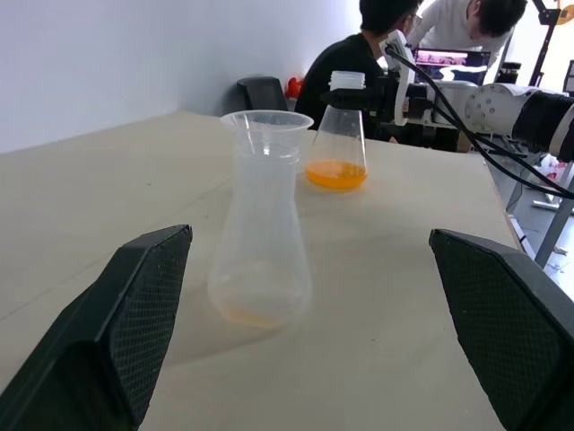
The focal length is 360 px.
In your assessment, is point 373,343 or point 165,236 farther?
point 373,343

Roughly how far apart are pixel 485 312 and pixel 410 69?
0.399 m

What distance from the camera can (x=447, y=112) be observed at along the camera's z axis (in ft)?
1.354

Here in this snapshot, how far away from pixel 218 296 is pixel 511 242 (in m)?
0.338

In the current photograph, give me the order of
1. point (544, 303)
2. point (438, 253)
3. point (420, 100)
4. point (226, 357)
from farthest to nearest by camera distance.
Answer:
point (420, 100), point (226, 357), point (438, 253), point (544, 303)

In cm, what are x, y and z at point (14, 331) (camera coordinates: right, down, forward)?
(-20.2, 8.6, 25.9)

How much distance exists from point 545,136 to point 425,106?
127mm

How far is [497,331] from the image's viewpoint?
7.0 centimetres

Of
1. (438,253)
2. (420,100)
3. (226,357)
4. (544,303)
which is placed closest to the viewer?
(544,303)

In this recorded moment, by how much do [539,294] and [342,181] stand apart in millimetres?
428

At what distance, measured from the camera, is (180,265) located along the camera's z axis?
0.297 feet

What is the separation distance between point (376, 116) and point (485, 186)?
0.946 ft

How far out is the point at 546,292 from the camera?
2.53 inches

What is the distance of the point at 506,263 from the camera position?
7.1 cm

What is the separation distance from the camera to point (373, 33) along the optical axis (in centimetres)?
100.5

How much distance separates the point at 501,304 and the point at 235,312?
0.224 meters

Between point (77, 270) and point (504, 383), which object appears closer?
point (504, 383)

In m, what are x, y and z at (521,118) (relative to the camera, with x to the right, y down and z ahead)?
(0.247, -0.102, 0.364)

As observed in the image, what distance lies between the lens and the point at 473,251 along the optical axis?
0.081 metres

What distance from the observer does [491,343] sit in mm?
71

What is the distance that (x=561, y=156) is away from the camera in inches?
13.63

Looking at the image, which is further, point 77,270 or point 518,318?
point 77,270

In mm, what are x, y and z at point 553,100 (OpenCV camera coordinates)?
(269, -117, 349)
